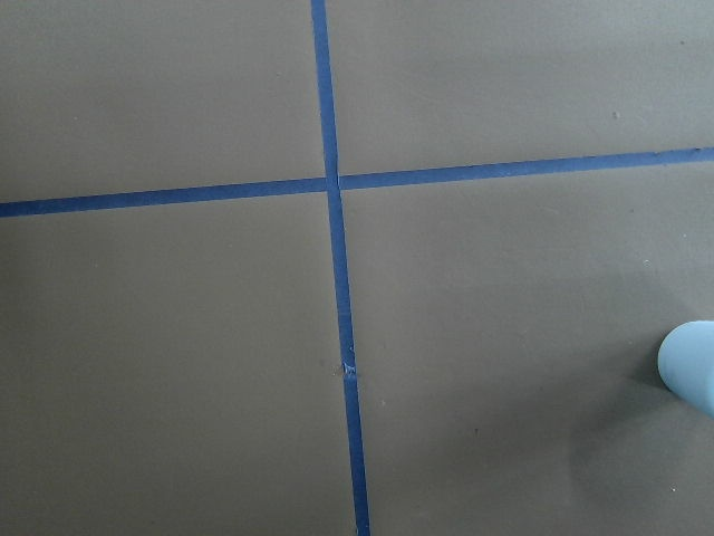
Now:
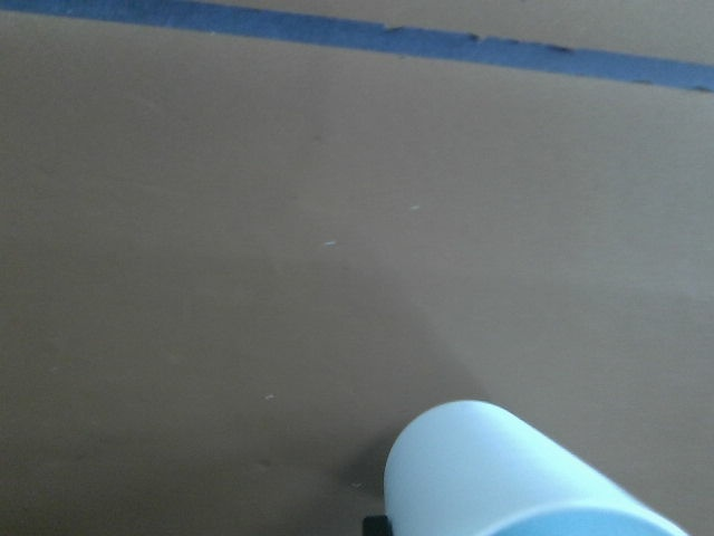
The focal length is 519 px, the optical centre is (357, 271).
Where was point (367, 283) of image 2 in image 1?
[666, 277]
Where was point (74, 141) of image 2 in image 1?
[518, 234]
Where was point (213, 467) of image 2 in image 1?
[604, 385]
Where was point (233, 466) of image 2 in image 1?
[614, 382]
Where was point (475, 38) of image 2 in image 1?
[698, 149]
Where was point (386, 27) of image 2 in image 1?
[656, 152]
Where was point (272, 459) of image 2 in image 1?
[633, 376]
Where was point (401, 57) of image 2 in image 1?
[665, 165]
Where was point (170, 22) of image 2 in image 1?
[555, 170]
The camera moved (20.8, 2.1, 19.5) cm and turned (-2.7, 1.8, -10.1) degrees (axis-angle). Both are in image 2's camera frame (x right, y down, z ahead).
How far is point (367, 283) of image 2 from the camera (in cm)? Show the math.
Same point in image 1: (666, 277)
Lens distortion: small
With the camera's turn undone = (666, 277) rotated by (2.7, -1.8, 10.1) degrees = (640, 304)
Disparity in x = 640 - 367 = 273 px
Pixels from centre = 640 - 357 = 283 px
Depth = (focal length × move right - pixels from centre × move ahead) / disparity = (519 × 20.8 - 283 × 19.5) / 273 = (10795.2 - 5518.5) / 273 = 5276.7 / 273 = 19.3 cm
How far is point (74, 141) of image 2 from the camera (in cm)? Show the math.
Same point in image 1: (518, 234)
Lens distortion: small
With the camera's turn undone = (518, 234) rotated by (2.7, -1.8, 10.1) degrees = (507, 237)
Disparity in x = 507 - 74 = 433 px
Pixels from centre = 507 - 357 = 150 px
Depth = (focal length × move right - pixels from centre × move ahead) / disparity = (519 × 20.8 - 150 × 19.5) / 433 = (10795.2 - 2925) / 433 = 7870.2 / 433 = 18.2 cm
